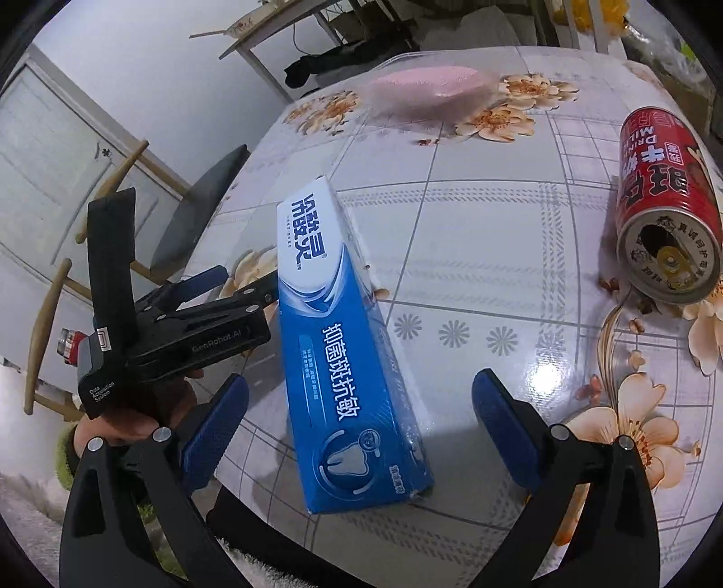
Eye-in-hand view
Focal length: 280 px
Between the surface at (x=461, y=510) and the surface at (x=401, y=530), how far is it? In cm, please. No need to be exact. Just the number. 3
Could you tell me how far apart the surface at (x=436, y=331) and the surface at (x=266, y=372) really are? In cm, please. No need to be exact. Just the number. 11
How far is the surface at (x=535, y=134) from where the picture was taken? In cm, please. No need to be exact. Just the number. 16
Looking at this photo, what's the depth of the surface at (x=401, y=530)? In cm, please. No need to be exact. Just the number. 9
